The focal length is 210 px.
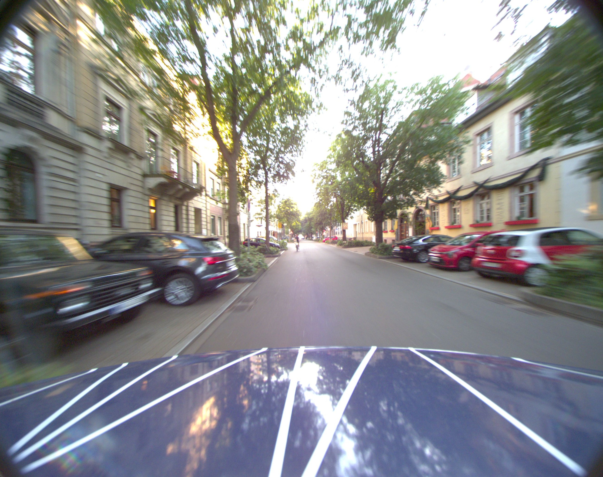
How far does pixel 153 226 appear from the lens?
40.8ft

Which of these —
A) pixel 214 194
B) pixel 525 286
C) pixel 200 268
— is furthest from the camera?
pixel 214 194

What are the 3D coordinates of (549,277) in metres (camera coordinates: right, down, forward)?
(5.08, 0.75, 4.36)

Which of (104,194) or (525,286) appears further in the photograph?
(104,194)

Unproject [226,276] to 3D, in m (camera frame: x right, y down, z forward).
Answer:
(-1.86, 0.86, 5.15)

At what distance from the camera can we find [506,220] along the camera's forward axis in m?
11.8

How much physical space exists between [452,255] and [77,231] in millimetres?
14050

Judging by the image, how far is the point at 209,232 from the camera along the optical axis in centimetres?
1885

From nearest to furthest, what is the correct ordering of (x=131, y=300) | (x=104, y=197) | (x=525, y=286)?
(x=131, y=300) → (x=525, y=286) → (x=104, y=197)

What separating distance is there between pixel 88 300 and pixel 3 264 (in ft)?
6.84

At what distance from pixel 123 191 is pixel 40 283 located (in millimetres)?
9123

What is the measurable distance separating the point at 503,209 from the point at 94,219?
19944 mm

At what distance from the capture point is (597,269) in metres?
4.28

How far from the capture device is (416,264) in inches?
425

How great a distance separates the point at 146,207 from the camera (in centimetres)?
1132

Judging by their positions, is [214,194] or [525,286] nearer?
[525,286]

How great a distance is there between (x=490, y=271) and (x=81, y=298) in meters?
9.14

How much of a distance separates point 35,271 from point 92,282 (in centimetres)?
91

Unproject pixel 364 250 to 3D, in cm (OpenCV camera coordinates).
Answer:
(577, 94, 1988)

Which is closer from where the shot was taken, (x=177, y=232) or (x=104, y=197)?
(x=104, y=197)

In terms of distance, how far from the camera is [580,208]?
867 centimetres

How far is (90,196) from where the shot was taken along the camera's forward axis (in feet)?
26.9

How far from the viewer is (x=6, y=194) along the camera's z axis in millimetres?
6214
